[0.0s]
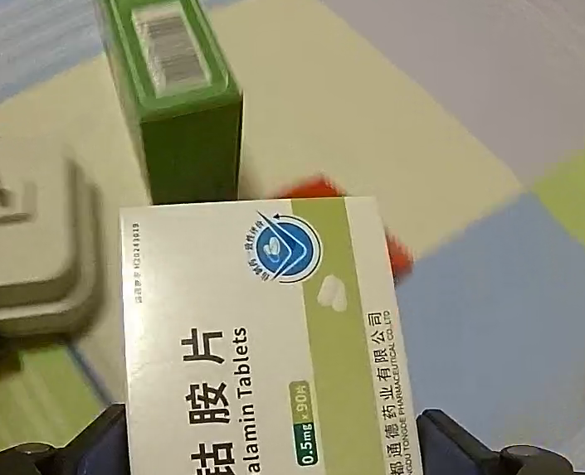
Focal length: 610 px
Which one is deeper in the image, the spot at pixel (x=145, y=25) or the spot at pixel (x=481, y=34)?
The spot at pixel (x=481, y=34), I'd say.

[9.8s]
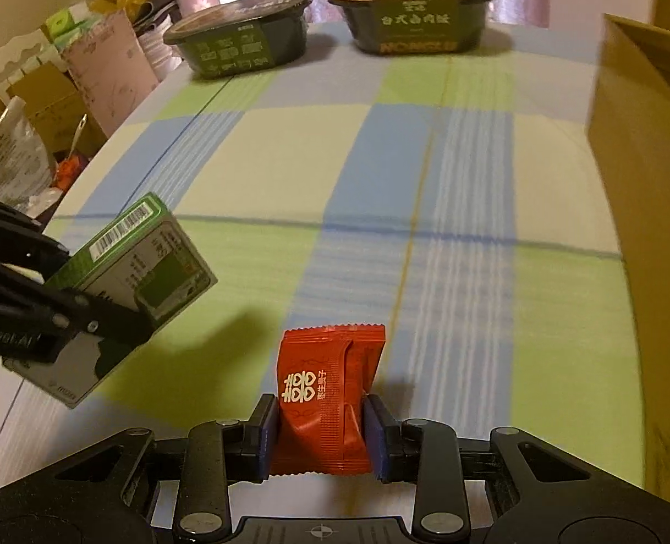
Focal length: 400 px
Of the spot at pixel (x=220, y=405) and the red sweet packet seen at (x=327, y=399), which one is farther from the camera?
Farther: the spot at pixel (x=220, y=405)

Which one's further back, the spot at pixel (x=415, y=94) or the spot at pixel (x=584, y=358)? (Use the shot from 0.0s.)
That would be the spot at pixel (x=415, y=94).

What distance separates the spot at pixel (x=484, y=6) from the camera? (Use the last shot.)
I'd say 15.6 in.

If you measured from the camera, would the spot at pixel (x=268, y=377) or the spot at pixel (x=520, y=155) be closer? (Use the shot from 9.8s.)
Looks like the spot at pixel (x=268, y=377).

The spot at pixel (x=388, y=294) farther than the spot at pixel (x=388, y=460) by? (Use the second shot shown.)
I'd say 6.8 in.

